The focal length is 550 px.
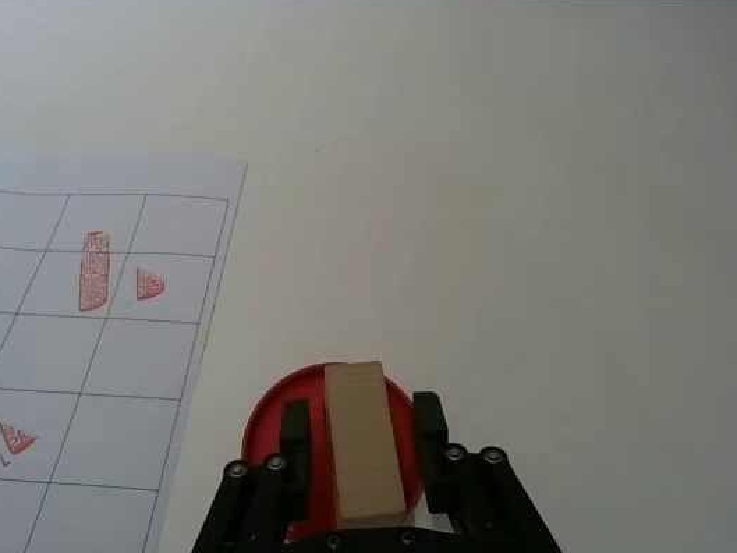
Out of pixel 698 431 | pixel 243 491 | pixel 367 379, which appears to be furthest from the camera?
pixel 698 431

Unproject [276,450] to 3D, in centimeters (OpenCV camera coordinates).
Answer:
(-3.3, 6.2, 19.5)

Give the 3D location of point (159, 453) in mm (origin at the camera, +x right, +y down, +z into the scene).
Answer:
(-78, 66, 200)

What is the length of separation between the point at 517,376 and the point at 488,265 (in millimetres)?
55

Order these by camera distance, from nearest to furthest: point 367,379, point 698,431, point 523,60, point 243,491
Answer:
point 243,491, point 367,379, point 698,431, point 523,60

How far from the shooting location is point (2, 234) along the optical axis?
0.249 metres

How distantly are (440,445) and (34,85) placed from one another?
299 mm

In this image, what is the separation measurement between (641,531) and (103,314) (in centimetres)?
22.3

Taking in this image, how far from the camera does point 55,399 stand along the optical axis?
0.208 m

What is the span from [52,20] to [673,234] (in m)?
0.378

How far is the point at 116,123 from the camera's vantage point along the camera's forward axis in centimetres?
29.0

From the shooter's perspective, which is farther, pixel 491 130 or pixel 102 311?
pixel 491 130

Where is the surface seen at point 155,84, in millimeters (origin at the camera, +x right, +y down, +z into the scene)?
(-122, -110, 307)

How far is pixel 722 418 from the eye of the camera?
220 millimetres

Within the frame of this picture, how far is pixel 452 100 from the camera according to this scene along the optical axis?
0.308m

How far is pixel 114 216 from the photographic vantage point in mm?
258

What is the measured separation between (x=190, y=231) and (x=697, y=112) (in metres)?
0.282

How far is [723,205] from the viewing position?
280 millimetres

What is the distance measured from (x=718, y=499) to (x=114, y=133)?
0.317 m

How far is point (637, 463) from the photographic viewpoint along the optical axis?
0.208 metres

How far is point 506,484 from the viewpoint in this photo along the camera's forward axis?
142 millimetres

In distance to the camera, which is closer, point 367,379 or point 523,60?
point 367,379

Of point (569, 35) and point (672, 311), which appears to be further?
point (569, 35)
